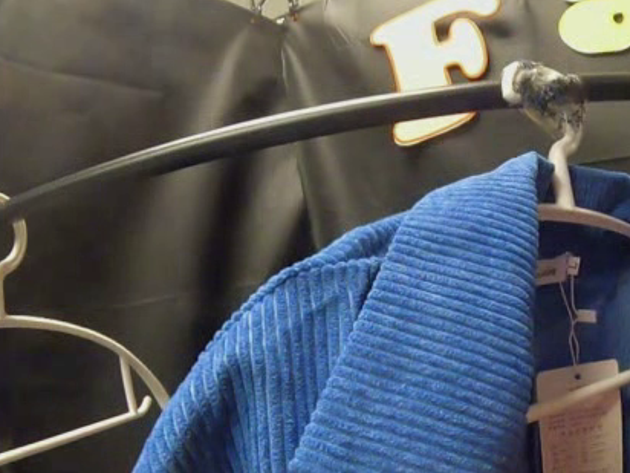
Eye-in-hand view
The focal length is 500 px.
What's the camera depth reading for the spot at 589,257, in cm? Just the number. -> 21.7
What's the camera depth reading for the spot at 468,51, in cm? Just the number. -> 73.2
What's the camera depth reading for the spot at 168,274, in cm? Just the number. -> 68.8
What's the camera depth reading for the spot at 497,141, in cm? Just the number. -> 69.3
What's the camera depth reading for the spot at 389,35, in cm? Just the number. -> 84.2
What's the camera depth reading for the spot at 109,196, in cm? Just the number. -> 65.0
